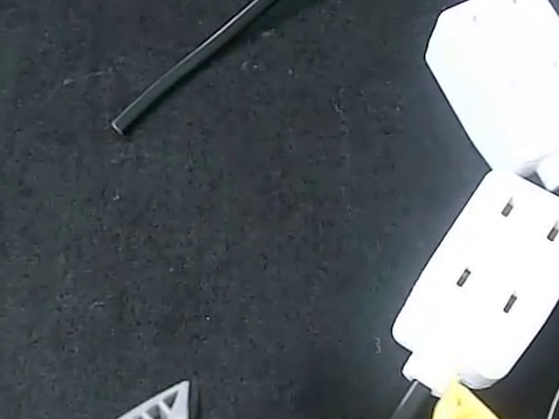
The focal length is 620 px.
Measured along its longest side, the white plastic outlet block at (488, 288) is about 5.6 cm.
